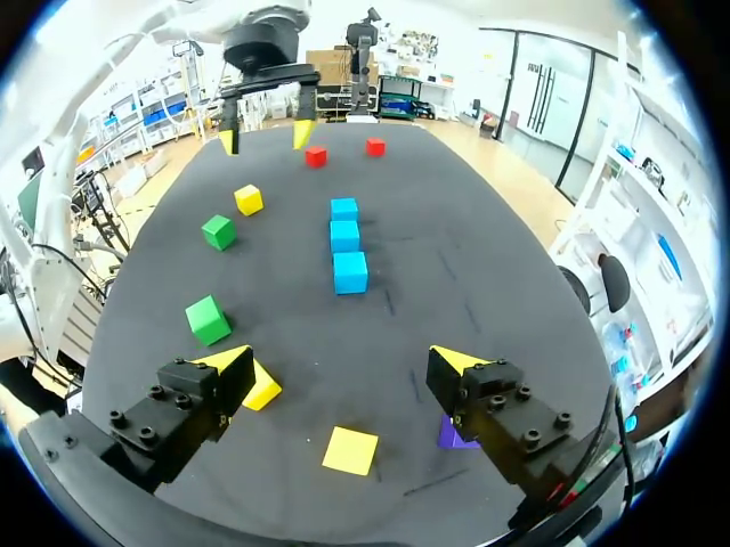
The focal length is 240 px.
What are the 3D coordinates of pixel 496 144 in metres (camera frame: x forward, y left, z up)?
(3.206, -2.549, 2.099)

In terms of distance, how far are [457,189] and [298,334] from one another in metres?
0.37

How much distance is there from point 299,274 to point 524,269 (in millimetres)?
297

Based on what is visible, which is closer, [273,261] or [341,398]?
[341,398]

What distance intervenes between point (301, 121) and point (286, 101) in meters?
4.02

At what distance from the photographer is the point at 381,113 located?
3402mm

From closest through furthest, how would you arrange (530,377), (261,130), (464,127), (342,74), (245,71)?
(530,377) < (245,71) < (261,130) < (342,74) < (464,127)

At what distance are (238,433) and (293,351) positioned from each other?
90 millimetres

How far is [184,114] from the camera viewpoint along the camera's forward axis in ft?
9.02

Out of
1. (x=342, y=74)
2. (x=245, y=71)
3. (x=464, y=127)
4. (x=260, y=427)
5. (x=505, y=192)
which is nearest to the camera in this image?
(x=260, y=427)

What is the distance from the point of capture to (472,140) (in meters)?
3.09

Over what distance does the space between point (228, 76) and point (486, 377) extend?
2421 millimetres

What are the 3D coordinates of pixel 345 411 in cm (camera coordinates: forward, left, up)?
(16.4, 0.3, -11.5)

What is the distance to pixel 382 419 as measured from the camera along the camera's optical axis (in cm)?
16.0

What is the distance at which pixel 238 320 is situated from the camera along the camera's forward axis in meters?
0.21

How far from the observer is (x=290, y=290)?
241mm

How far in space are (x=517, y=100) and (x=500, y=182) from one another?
2352mm

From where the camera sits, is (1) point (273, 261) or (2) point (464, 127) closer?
(1) point (273, 261)

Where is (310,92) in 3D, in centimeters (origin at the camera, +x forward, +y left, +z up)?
(22.7, 4.5, 20.2)

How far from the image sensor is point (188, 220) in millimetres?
317

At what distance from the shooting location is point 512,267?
27.3cm

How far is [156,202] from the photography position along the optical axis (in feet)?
5.74
